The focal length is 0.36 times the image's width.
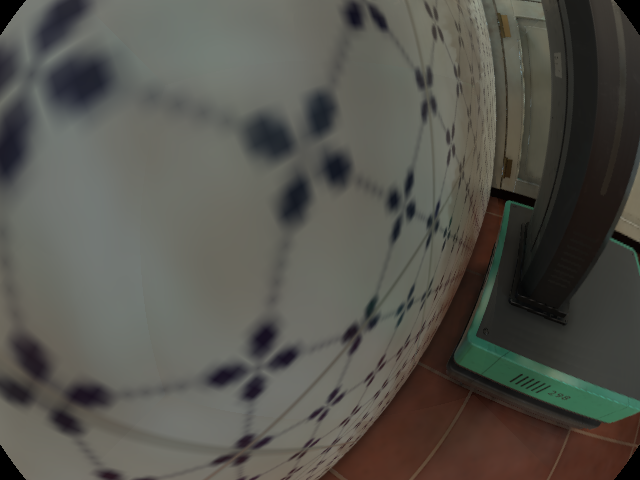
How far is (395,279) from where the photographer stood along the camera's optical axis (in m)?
0.136

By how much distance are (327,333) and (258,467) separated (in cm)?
12.3

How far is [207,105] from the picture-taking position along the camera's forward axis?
0.037m

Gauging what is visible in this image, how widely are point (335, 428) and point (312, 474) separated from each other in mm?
194

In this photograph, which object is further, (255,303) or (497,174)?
(497,174)

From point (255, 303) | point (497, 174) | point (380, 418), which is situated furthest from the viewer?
point (497, 174)

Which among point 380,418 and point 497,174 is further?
point 497,174

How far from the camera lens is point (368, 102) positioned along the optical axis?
0.231 feet

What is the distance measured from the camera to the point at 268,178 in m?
0.053

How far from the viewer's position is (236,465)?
0.079 metres

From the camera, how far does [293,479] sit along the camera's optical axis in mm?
170

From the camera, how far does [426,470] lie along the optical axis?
0.846ft

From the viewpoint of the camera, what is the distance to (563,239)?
0.527 feet

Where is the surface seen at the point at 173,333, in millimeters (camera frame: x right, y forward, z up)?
(-36, 45, -23)

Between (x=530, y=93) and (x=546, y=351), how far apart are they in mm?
775

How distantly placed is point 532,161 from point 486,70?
49.3cm

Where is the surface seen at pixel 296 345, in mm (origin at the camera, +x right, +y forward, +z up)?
(-9, 82, -41)

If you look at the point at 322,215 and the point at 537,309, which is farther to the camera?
the point at 537,309

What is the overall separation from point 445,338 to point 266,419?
1.783 feet

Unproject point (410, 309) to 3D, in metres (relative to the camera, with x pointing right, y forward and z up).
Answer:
(0.083, 0.192, -0.064)

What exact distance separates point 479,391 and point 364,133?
58.1 centimetres

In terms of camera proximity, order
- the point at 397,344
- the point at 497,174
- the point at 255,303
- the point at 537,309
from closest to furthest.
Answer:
1. the point at 255,303
2. the point at 397,344
3. the point at 537,309
4. the point at 497,174

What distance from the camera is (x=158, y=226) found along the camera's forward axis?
0.037 meters
